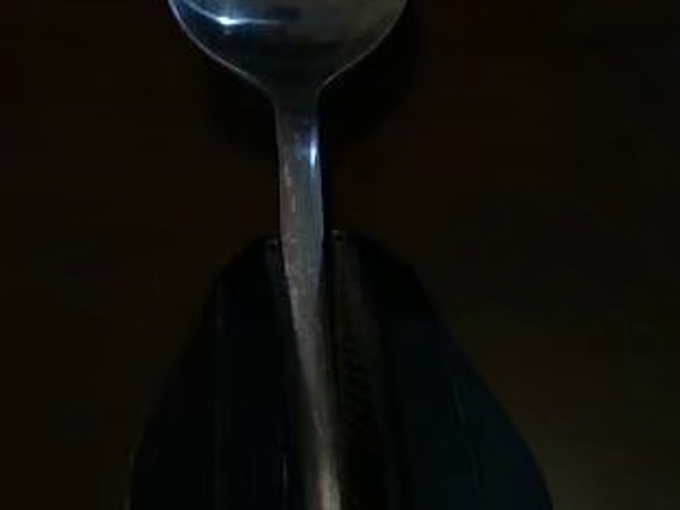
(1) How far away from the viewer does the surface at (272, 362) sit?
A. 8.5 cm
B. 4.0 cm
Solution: A
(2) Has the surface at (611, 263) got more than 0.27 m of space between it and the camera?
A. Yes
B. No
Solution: B
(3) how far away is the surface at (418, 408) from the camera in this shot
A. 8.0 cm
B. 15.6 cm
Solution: A
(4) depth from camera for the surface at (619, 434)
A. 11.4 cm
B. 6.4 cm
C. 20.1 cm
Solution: A
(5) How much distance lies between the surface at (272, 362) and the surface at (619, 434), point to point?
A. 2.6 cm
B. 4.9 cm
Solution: B
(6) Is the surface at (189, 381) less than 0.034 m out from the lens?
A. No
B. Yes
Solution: A
